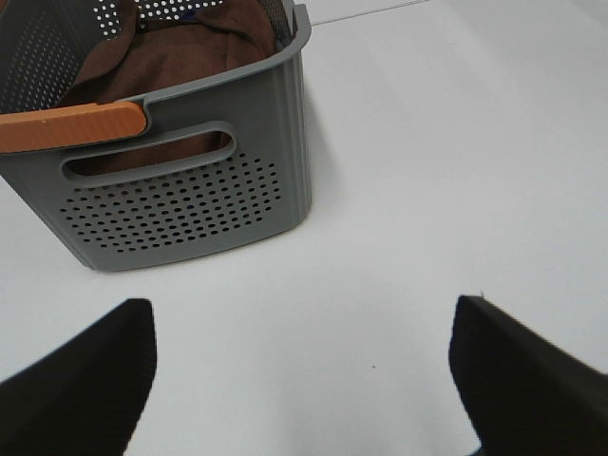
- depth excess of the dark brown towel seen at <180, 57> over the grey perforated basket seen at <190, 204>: 7cm
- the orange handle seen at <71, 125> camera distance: 29cm
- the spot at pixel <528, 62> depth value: 59cm
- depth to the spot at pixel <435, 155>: 50cm
